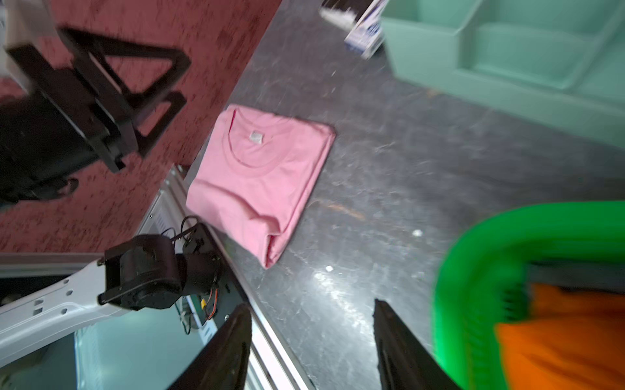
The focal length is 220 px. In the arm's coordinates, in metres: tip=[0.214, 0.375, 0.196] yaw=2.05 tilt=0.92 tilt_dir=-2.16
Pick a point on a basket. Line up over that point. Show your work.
Basket: pixel (465, 277)
Where the gripper would land: (397, 286)
Error right in the picture ≈ 0.061 m
Error up in the picture ≈ 0.014 m
Picture right, in the arm's axes = (cos(yaw), sin(yaw)) = (cos(2.05), sin(2.05)) = (-0.461, 0.887)
Picture up, in the arm's axes = (-sin(yaw), cos(yaw)) = (-0.887, -0.461)
Move = error right * picture right + error up * picture up = 0.061 * (-0.461, 0.887) + 0.014 * (-0.887, -0.461) = (-0.041, 0.048) m
New position = tip + move = (0.214, 0.375) + (-0.041, 0.048) = (0.173, 0.423) m
Length of the move = sqrt((-0.041)^2 + 0.048^2) = 0.063 m
Lined up before moving (within 0.02 m)? 0.063 >= 0.02, so no
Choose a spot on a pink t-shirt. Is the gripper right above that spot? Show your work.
Pink t-shirt: pixel (265, 155)
Where the gripper would land: (397, 286)
Error right in the picture ≈ -0.190 m
Error up in the picture ≈ 0.189 m
Picture right, in the arm's axes = (cos(yaw), sin(yaw)) = (cos(2.05), sin(2.05)) = (-0.461, 0.887)
Picture up, in the arm's axes = (-sin(yaw), cos(yaw)) = (-0.887, -0.461)
Move = error right * picture right + error up * picture up = -0.190 * (-0.461, 0.887) + 0.189 * (-0.887, -0.461) = (-0.080, -0.256) m
New position = tip + move = (0.214, 0.375) + (-0.080, -0.256) = (0.134, 0.119) m
Length of the move = sqrt((-0.080)^2 + (-0.256)^2) = 0.268 m
Lined up (within 0.02 m)? 0.268 >= 0.02, so no
